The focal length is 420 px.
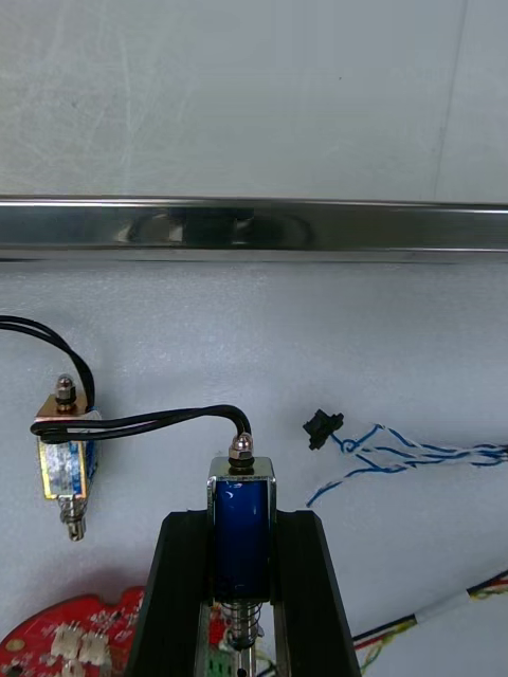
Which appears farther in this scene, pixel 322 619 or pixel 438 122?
pixel 438 122

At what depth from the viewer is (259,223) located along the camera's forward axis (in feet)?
0.338

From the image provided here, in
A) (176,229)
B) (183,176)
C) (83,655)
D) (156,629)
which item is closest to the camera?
(156,629)

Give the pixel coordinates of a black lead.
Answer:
(159, 422)

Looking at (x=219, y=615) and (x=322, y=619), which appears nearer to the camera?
(x=322, y=619)

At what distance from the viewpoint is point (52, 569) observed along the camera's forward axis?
15.5 centimetres

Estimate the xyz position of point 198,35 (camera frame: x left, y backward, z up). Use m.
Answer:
(0.012, -0.112, 0.080)

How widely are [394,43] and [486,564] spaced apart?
19.7 centimetres

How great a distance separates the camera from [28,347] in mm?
131

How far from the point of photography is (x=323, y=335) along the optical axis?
0.138 meters

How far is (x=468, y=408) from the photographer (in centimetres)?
15.0

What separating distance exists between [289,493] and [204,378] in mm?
56

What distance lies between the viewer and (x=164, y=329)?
0.436 ft

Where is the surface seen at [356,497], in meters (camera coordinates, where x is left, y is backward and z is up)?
(-0.043, -0.157, -0.064)

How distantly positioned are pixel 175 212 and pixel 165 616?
0.083m

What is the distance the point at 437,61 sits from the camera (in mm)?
119

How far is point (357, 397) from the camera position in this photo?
0.477ft

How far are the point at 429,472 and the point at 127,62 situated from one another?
169 mm
